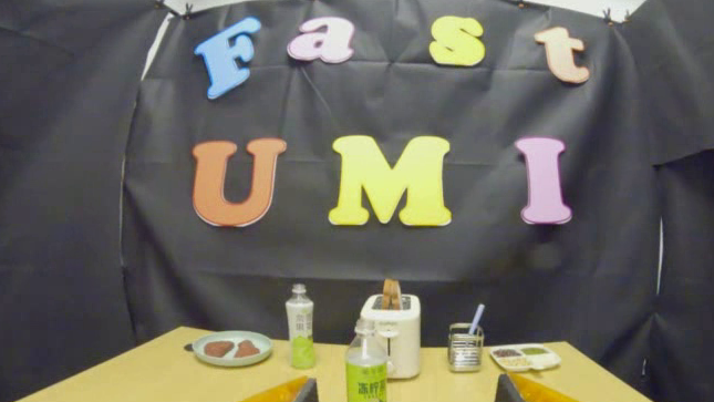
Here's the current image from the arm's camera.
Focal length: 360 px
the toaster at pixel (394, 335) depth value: 66.3cm.
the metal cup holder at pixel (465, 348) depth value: 69.6cm.
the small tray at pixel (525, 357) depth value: 68.2cm.
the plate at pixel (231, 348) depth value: 78.3cm.
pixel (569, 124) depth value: 97.1cm.
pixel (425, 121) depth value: 106.7cm.
